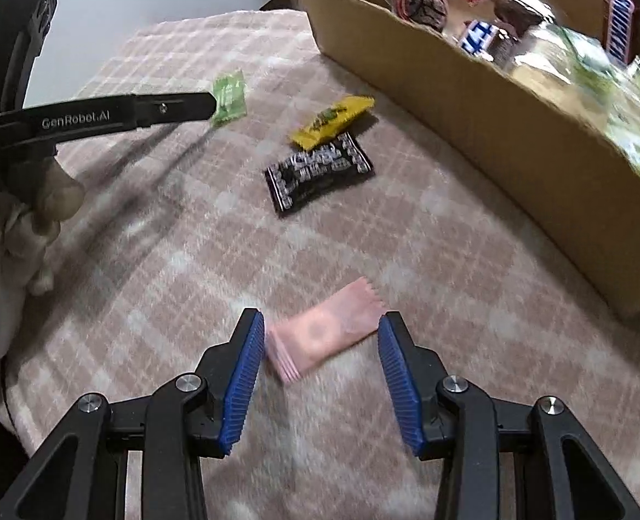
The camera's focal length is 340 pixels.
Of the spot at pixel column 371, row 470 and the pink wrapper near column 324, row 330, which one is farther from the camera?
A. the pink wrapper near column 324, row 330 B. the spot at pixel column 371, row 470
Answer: A
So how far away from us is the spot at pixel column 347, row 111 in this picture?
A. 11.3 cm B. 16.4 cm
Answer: B
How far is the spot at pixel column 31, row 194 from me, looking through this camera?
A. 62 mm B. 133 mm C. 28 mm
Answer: B
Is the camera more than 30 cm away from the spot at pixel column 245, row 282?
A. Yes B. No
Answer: B
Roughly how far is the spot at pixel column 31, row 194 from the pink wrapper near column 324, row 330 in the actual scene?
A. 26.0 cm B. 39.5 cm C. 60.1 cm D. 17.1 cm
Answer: D
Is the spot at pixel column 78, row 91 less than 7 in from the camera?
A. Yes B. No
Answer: B
